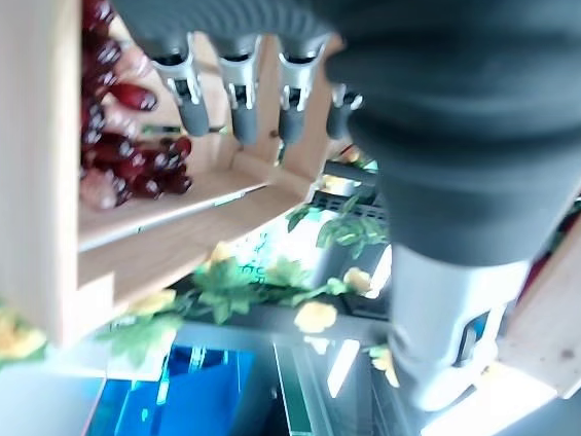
Determine whether the spot at pixel (232, 77) or the spot at pixel (408, 118) is closer to the camera. Answer: The spot at pixel (408, 118).
Do you think the spot at pixel (189, 4) or the spot at pixel (94, 309) is closer to the camera? Answer: The spot at pixel (189, 4).
Which of the spot at pixel (291, 101) or the spot at pixel (63, 140) is the shorter distance from the camera? Answer: The spot at pixel (63, 140).
